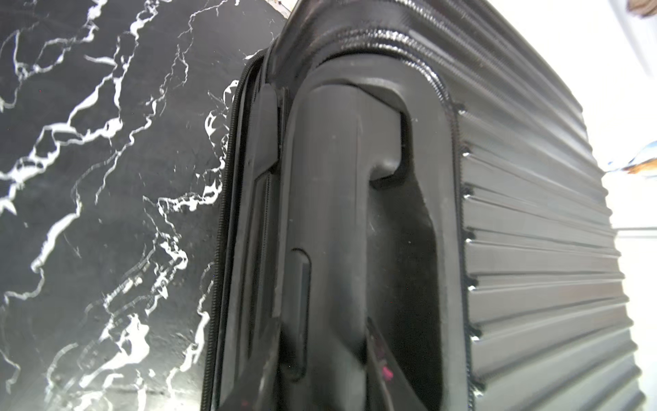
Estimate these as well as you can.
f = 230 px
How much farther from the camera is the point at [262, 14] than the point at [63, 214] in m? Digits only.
0.114
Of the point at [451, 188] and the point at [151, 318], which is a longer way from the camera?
point at [151, 318]
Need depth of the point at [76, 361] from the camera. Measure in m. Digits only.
0.194
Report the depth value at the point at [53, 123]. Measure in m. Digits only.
0.205
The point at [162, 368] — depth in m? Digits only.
0.220
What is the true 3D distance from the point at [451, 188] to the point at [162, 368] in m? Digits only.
0.286
